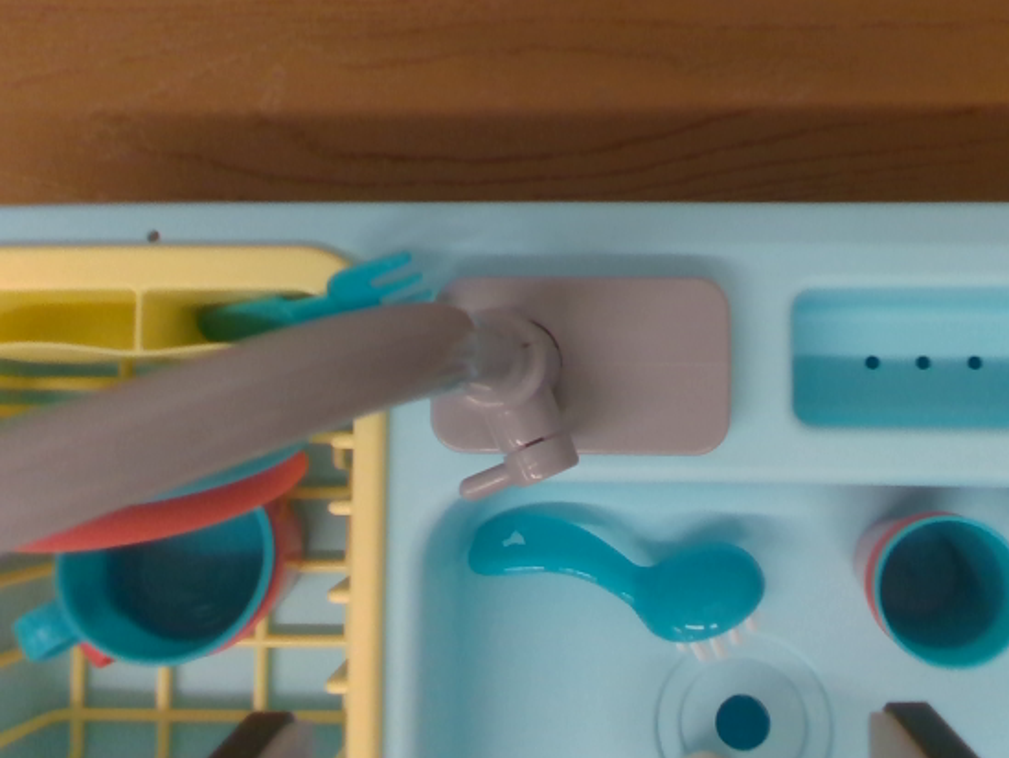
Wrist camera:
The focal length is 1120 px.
(1) Estimate the true distance between the light blue plastic toy sink @ (x=605, y=265) and the round drain @ (x=741, y=722).
A: 4.2 centimetres
B: 16.5 centimetres
C: 8.3 centimetres
Solution: B
(2) Estimate the true distance between the brown wooden counter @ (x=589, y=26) and the teal dish brush @ (x=618, y=569).
A: 34.3 centimetres
B: 20.8 centimetres
C: 56.5 centimetres
D: 12.7 centimetres
Solution: B
(3) Tell me how wide the round drain is. Give it in cm.
Solution: 1.8 centimetres
(4) Work out how far the brown wooden counter is from the camera's viewpoint.
A: 43.6 centimetres
B: 22.8 centimetres
Solution: A
